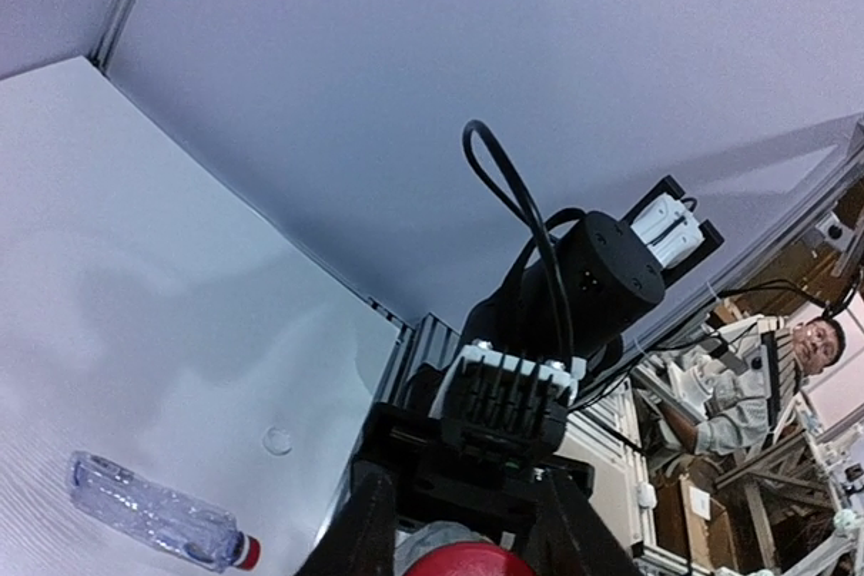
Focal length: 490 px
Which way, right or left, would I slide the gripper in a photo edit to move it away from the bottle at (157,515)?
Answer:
right
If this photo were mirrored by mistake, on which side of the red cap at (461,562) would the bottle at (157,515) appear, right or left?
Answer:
right
